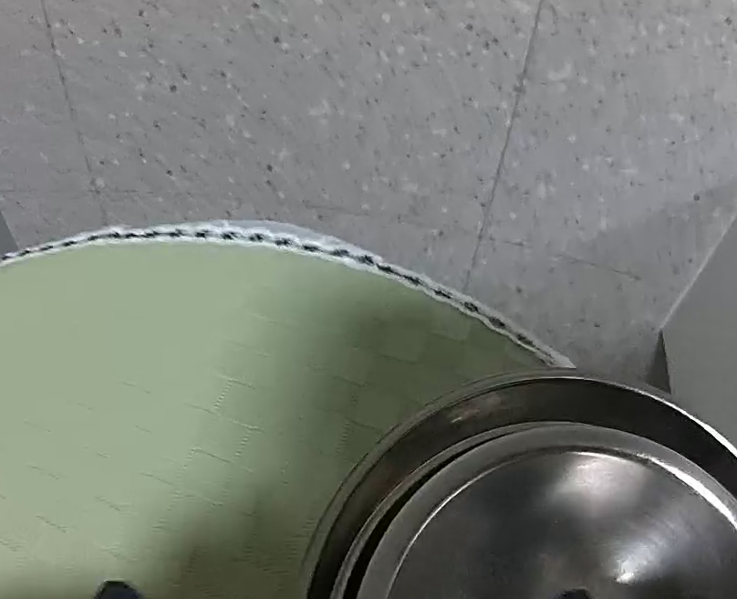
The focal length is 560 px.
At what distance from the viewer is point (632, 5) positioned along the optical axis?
0.562 metres

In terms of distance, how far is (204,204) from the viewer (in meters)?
0.882

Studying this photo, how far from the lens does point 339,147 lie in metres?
0.784

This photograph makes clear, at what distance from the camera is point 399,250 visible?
90.9cm

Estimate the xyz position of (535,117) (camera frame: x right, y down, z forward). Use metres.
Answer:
(0.214, -0.245, 0.701)

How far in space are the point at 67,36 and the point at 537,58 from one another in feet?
2.014

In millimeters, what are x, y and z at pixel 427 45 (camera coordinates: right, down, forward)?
(72, -317, 654)

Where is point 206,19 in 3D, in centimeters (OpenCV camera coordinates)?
(-19.7, -37.0, 65.3)

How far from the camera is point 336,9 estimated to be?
633mm

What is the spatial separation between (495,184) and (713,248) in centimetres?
36.2

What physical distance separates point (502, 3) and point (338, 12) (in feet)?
0.622

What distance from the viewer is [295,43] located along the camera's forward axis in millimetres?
673

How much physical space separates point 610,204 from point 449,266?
10.90 inches

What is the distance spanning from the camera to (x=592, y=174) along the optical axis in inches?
29.25

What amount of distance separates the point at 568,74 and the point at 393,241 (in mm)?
378

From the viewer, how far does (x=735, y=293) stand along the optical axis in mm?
683

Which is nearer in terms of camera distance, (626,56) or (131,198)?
(626,56)

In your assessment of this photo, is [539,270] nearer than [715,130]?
No

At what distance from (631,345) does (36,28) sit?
43.04 inches

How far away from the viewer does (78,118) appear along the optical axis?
77.1 centimetres

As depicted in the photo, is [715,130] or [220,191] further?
[220,191]
